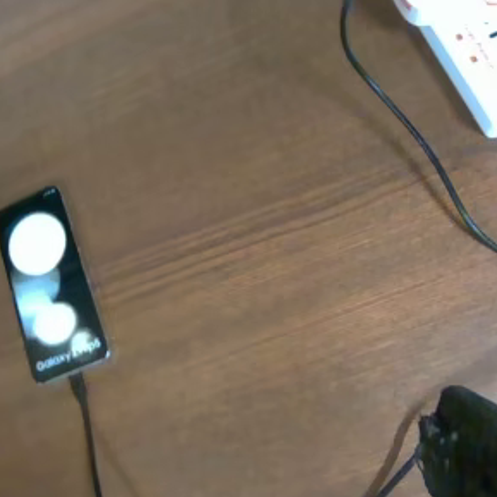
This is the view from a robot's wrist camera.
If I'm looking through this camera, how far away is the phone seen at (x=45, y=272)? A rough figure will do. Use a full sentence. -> The phone seen at (x=45, y=272) lies at roughly 50 centimeters from the camera.
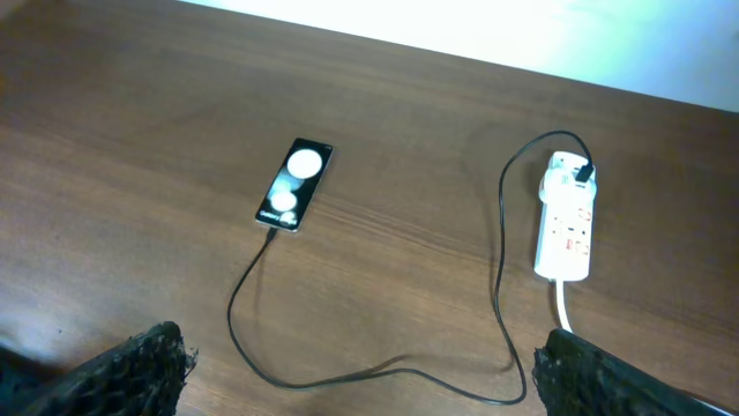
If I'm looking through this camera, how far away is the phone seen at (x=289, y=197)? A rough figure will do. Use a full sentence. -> The phone seen at (x=289, y=197) lies at roughly 59 centimeters from the camera.
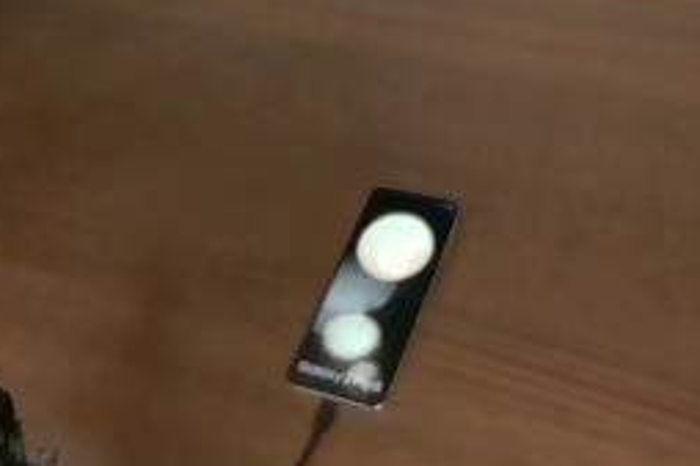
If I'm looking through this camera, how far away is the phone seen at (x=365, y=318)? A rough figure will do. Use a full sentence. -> The phone seen at (x=365, y=318) lies at roughly 61 centimeters from the camera.
